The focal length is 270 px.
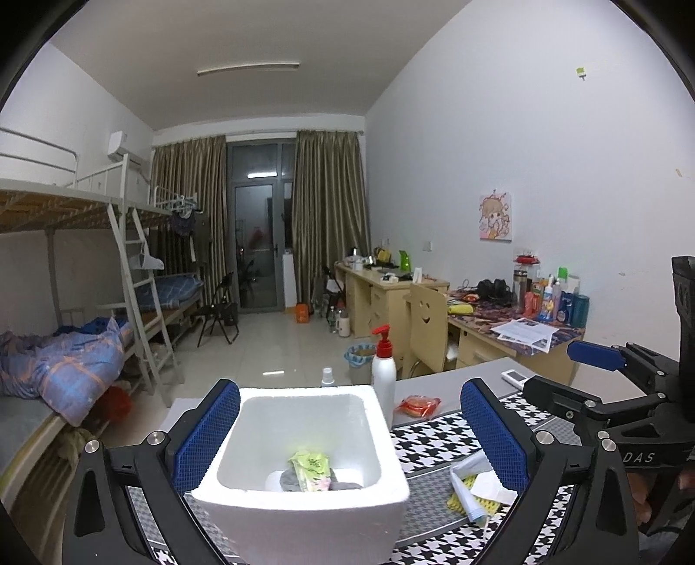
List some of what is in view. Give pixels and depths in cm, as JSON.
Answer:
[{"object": "square white foam box", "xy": [304, 500], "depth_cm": 15.8}]

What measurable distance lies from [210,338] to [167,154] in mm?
2907

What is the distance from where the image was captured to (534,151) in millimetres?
1041

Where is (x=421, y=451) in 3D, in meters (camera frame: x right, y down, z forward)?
(0.122, 0.255, 0.397)

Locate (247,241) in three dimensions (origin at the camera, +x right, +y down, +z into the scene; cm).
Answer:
(-153.7, -91.3, 373.7)

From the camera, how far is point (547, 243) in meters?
1.111

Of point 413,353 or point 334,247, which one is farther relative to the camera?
point 334,247

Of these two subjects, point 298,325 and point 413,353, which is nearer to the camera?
point 413,353

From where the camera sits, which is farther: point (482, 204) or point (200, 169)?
point (200, 169)

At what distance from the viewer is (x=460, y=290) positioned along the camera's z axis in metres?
1.636

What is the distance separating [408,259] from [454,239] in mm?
789

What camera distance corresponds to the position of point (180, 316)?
9.206ft

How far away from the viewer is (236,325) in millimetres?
3229

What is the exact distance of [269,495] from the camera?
15.8 cm

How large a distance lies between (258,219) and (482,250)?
3.198 m

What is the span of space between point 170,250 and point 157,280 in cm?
60.1

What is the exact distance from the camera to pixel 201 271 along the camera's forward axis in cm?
342.4

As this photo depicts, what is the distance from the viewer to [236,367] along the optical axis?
88.05 inches
